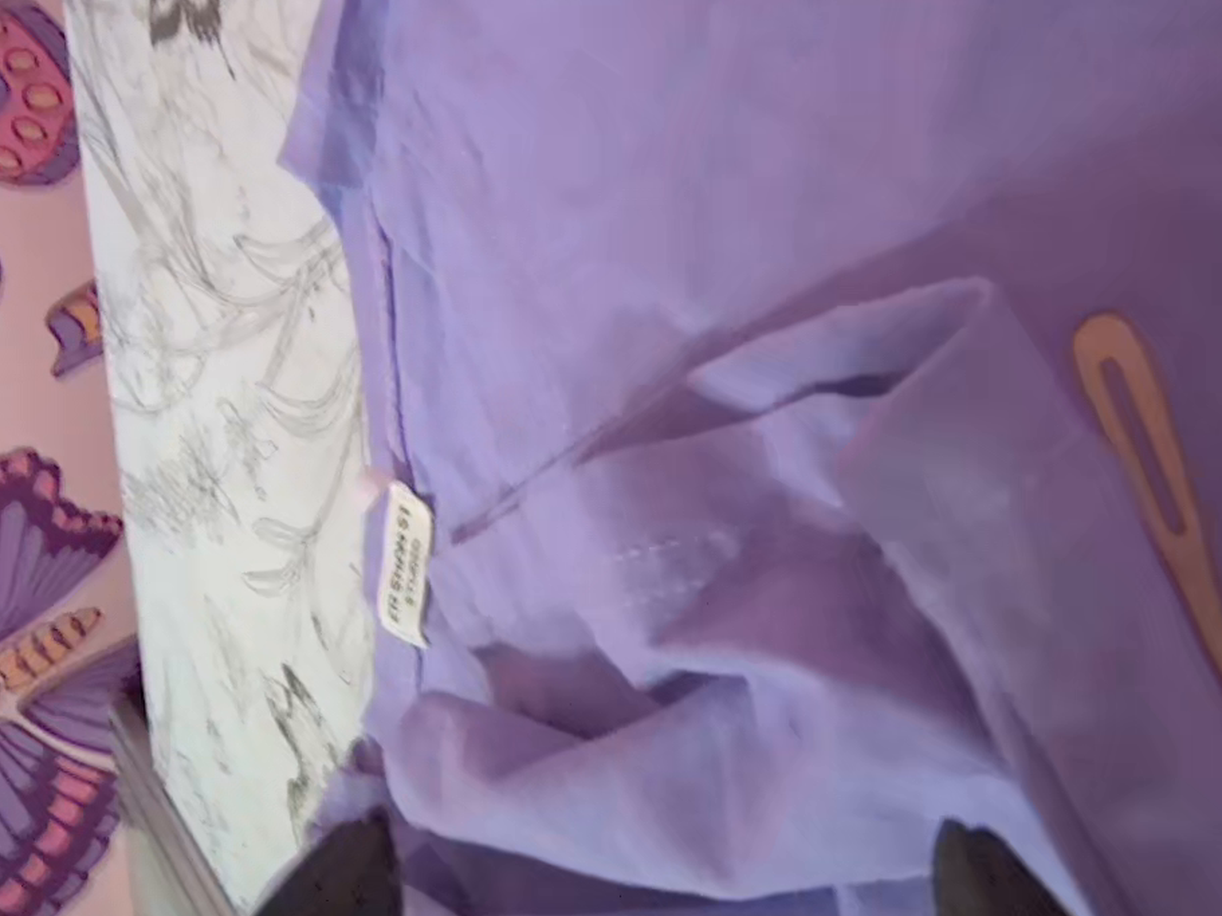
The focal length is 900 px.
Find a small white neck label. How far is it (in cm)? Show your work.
Location: (408, 518)
Endpoints: (398, 637), (410, 490)
Size in the image = sqrt((410 - 398)^2 + (637 - 490)^2) = 147 px
Actual size: about 4.0 cm
Depth = focal length * actual size / size in the image = 900 * 4.0 / 147 = 24.5 cm
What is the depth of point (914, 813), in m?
0.113
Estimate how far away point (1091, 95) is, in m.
0.099
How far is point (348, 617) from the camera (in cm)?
27.3
